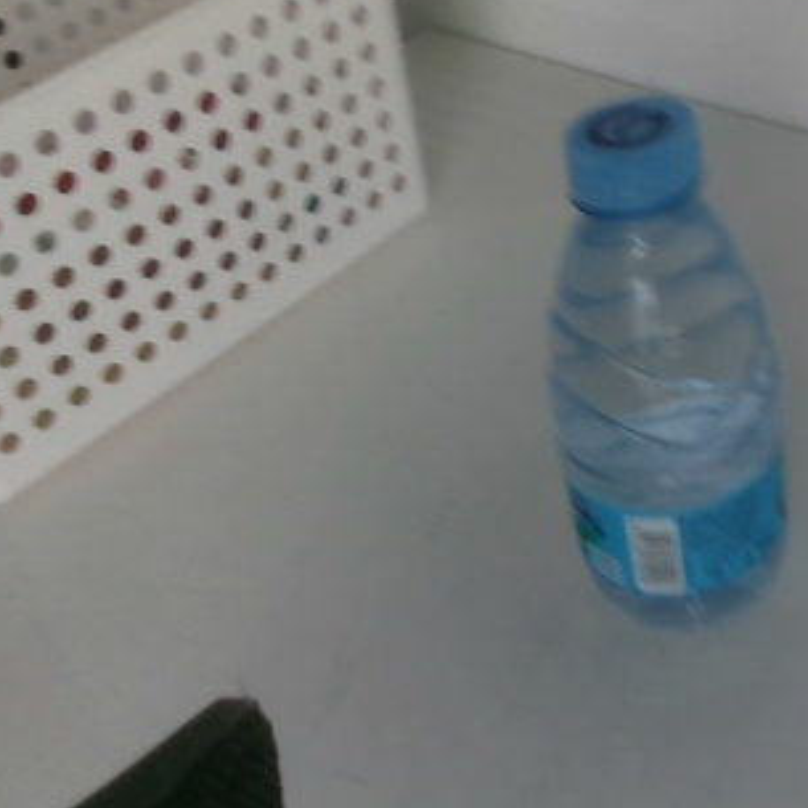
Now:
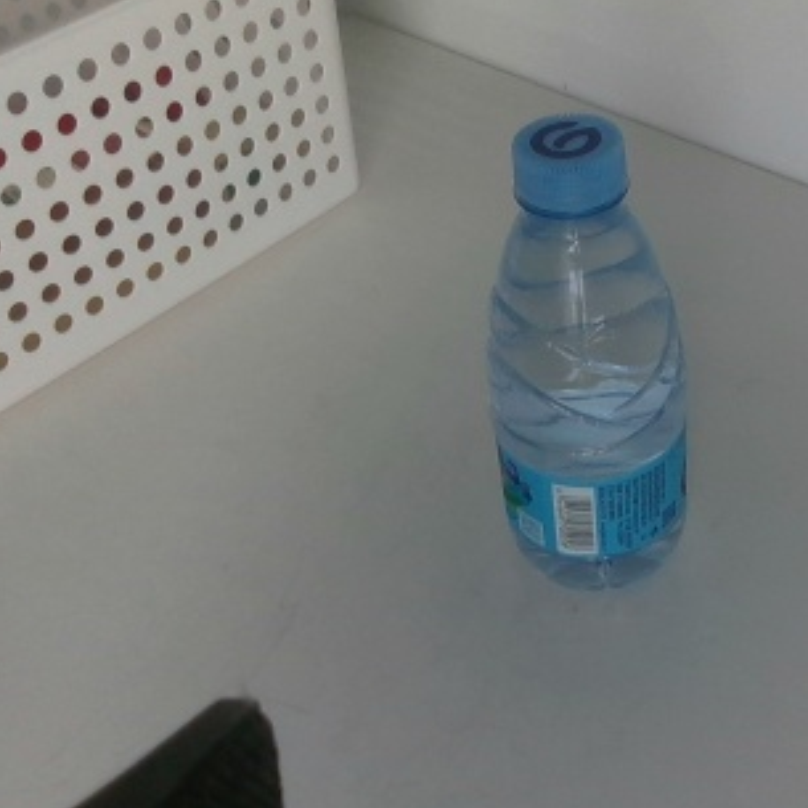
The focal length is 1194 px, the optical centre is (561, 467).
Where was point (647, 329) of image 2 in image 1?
[731, 337]
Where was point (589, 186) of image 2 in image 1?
[654, 177]
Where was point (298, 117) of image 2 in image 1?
[358, 136]
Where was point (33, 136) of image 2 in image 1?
[66, 176]
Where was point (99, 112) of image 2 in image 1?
[138, 146]
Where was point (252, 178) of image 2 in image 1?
[311, 205]
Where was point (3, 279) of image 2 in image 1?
[43, 332]
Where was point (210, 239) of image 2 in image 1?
[268, 273]
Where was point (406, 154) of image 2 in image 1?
[477, 170]
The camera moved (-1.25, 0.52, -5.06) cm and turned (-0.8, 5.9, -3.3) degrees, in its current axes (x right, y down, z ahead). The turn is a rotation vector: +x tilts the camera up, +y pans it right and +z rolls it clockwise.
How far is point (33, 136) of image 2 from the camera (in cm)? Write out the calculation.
In image 1: (66, 176)
Lens distortion: small
Corrected for the turn = (66, 176) rotated by (0.8, -5.9, 3.3) degrees = (-68, 110)
Parallax in x = -68 - 33 = -101 px
Pixels from centre = -68 - 561 = -629 px
Depth = (focal length · move right - pixels from centre · move ahead) / parallax = (1194 · (-1.25) - (-629) · (-5.06)) / (-101) = (-1492.5 - 3182.74) / (-101) = -4675.24 / (-101) = 46.3 cm
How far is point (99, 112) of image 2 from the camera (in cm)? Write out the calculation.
In image 1: (138, 146)
Lens distortion: small
Corrected for the turn = (138, 146) rotated by (0.8, -5.9, 3.3) degrees = (13, 85)
Parallax in x = 13 - 99 = -86 px
Pixels from centre = 13 - 561 = -548 px
Depth = (focal length · move right - pixels from centre · move ahead) / parallax = (1194 · (-1.25) - (-548) · (-5.06)) / (-86) = (-1492.5 - 2772.88) / (-86) = -4265.38 / (-86) = 49.6 cm
